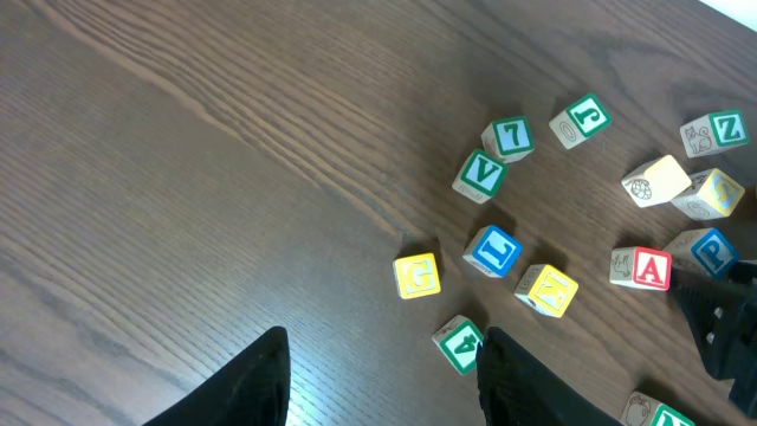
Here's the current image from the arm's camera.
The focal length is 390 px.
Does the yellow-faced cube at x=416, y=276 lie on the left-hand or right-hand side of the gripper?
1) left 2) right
2) right

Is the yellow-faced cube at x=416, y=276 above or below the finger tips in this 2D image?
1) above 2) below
1) above

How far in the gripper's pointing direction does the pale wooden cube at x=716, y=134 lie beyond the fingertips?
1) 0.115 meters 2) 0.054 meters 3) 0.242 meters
3) 0.242 meters

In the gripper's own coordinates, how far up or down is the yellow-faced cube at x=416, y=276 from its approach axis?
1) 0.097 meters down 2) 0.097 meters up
1) 0.097 meters down

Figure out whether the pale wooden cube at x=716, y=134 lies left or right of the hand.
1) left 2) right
2) right

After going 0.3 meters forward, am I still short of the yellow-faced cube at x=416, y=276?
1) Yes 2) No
2) No

